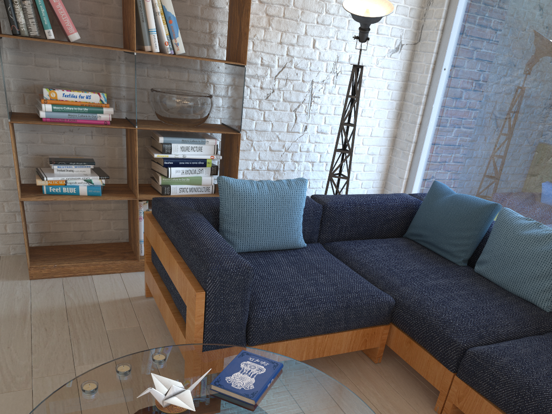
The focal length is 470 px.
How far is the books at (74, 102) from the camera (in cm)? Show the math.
Edge pixels: (39, 97), (109, 107)
Actual span ≈ 41.4 cm
Span in the image = √((109 - 39)² + (107 - 97)²) = 71 px
Distance from the camera = focal length × actual span / span in the image = 470 × 41.4 / 71 = 274.1 cm
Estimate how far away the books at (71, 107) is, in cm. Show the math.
Edge pixels: (39, 105), (113, 112)
Actual span ≈ 43.4 cm
Span in the image = √((113 - 39)² + (112 - 105)²) = 74 px
Distance from the camera = focal length × actual span / span in the image = 470 × 43.4 / 74 = 275.6 cm
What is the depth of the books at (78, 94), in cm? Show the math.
Edge pixels: (42, 92), (106, 97)
Actual span ≈ 37.1 cm
Span in the image = √((106 - 42)² + (97 - 92)²) = 64 px
Distance from the camera = focal length × actual span / span in the image = 470 × 37.1 / 64 = 272.5 cm
